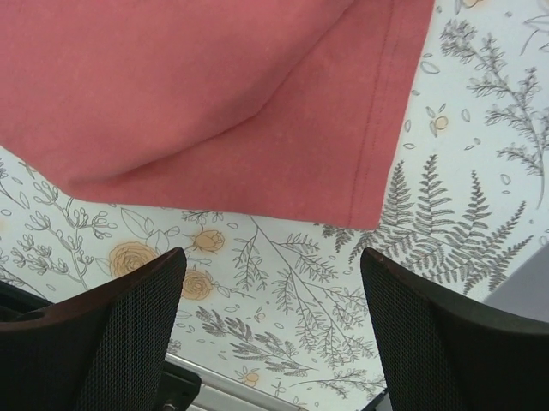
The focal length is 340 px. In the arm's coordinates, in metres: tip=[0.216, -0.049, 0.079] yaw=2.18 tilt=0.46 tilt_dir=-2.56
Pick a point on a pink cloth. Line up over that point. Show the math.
Pink cloth: pixel (262, 107)
Going straight down, the gripper lands at: (271, 196)
Gap right in the image ~ -0.005 m
Gap up in the image ~ 0.055 m
Image right, in the arm's axes = (cos(yaw), sin(yaw)) = (cos(2.18), sin(2.18)) = (-0.572, 0.820)
Image up, in the arm's axes = (-sin(yaw), cos(yaw)) = (-0.820, -0.572)
Move = gap right * image right + gap up * image up = -0.005 * (-0.572, 0.820) + 0.055 * (-0.820, -0.572) = (-0.042, -0.036) m
New position = tip + move = (0.216, -0.049) + (-0.042, -0.036) = (0.174, -0.085) m
Distance to move = sqrt((-0.042)**2 + (-0.036)**2) = 0.055 m
Already lined up (within 0.02 m)? 0.055 >= 0.02, so no
